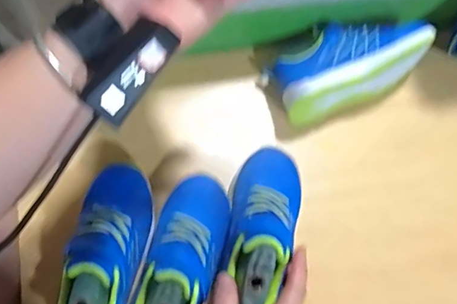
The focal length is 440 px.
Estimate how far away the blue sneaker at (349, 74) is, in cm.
56.7
